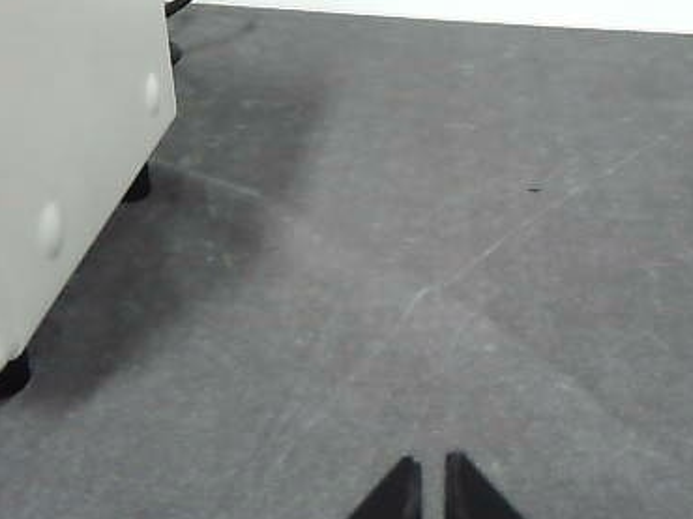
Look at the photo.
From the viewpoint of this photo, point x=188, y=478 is 27.2 cm away.
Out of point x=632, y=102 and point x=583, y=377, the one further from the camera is point x=632, y=102.
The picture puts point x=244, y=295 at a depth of 35.7 cm.
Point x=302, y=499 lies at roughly 26.5 cm from the camera.
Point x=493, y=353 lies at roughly 32.5 cm from the camera.
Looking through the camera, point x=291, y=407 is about 30.0 cm away.
